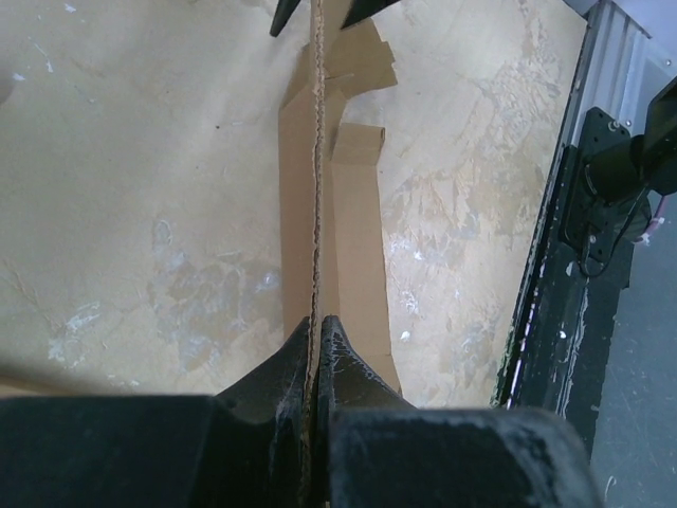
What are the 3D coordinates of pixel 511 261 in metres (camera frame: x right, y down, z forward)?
(0.178, 0.005, 0.437)

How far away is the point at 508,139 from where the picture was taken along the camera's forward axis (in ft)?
1.543

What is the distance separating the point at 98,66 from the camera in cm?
32.0

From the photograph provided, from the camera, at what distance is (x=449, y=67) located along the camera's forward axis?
45.8 centimetres

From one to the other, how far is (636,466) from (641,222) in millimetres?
283

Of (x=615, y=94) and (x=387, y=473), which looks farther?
(x=615, y=94)

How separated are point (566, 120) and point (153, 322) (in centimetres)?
52.0

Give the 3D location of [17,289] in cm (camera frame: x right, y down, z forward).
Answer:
(-21.9, 2.1, 27.3)

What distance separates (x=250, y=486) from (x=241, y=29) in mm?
408

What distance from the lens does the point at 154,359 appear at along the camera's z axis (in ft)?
0.966

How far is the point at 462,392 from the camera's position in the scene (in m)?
0.384

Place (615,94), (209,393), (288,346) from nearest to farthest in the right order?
(288,346) → (209,393) → (615,94)

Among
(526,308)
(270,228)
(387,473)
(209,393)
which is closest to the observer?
(387,473)

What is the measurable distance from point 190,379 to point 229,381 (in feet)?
0.090

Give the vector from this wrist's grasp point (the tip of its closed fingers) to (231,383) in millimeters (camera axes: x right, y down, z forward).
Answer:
(-77, 70, 162)

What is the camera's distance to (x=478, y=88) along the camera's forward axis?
46.9 cm

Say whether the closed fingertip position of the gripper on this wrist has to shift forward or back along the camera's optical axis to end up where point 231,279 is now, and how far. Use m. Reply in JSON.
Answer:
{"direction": "forward", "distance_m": 0.177}

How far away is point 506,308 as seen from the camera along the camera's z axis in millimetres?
422

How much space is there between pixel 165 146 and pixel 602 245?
474mm

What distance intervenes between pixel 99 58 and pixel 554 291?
1.580 ft

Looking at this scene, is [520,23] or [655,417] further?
[520,23]

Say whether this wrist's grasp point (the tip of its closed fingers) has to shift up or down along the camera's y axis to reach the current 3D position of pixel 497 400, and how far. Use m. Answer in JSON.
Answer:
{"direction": "down", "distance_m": 0.113}

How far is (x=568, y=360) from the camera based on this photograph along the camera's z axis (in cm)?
43.2

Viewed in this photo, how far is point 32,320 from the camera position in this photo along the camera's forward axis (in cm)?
27.2

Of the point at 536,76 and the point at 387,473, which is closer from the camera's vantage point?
the point at 387,473

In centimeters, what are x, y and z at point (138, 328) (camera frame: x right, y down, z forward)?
(-14.8, 5.1, 29.5)

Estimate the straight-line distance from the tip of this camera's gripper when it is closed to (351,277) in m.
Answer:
0.213
